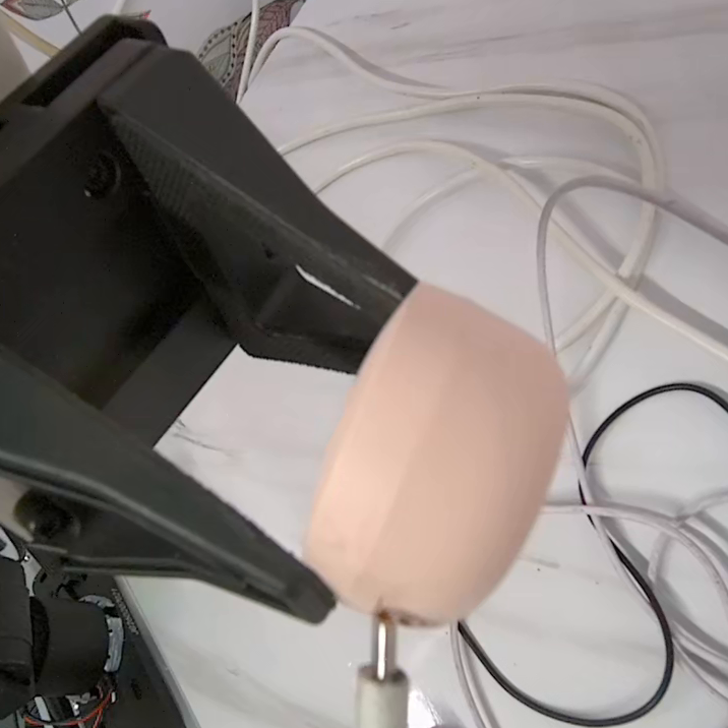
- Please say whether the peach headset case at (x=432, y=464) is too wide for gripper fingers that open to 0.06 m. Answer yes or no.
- no
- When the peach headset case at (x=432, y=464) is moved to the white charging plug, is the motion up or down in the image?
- down
